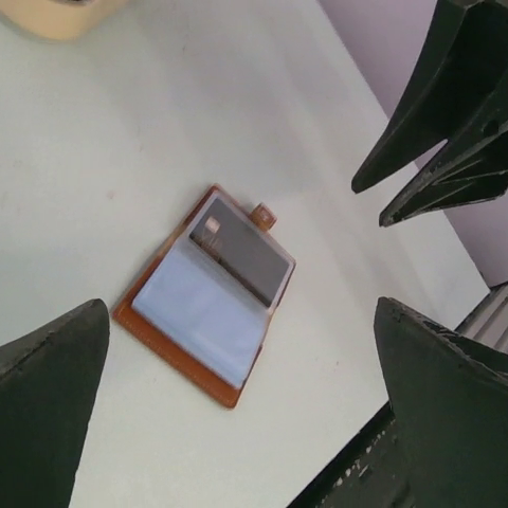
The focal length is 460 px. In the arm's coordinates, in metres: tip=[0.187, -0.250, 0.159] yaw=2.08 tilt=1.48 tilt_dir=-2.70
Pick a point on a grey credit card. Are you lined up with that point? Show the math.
Grey credit card: at (225, 235)
Spot straight below the gripper: (77, 407)
Offset right in the picture ≈ 0.083 m
Offset up in the picture ≈ 0.141 m
Picture right, in the arm's axes = (cos(yaw), sin(yaw)) = (cos(2.08), sin(2.08)) = (-0.487, 0.873)
Picture up, in the arm's axes = (-sin(yaw), cos(yaw)) = (-0.873, -0.487)
Move = offset right · picture right + offset up · picture up = 0.083 · (-0.487, 0.873) + 0.141 · (-0.873, -0.487) = (-0.164, 0.004) m
Goal = tip + move = (0.187, -0.250) + (-0.164, 0.004) = (0.023, -0.246) m
Distance to move = √((-0.164)² + 0.004²) = 0.164 m
Lined up (within 0.02 m)? 0.164 ≥ 0.02, so no
